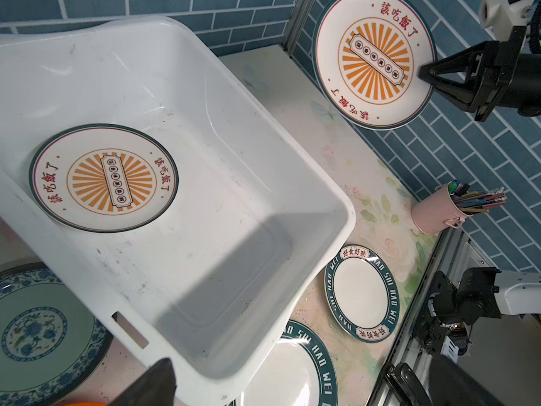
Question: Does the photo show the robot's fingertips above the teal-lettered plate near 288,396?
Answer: Yes.

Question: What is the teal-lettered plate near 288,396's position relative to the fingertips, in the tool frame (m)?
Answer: The fingertips will meet the teal-lettered plate near 288,396 after a gripper-frame move of 0.014 m left, 0.305 m down and 0.173 m forward.

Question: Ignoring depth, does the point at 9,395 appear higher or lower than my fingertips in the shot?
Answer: In the shot, the point at 9,395 appears lower than the fingertips.

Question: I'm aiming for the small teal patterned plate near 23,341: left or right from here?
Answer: Measured against the claw, the small teal patterned plate near 23,341 lies left.

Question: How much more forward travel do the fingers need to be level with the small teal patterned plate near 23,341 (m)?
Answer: Along the tool axis, the small teal patterned plate near 23,341 sits beyond the tool tip by 0.144 m.

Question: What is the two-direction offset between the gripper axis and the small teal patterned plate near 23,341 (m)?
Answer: The alignment correction needed for the small teal patterned plate near 23,341 in the tool frame is 0.308 m left and 0.157 m down.

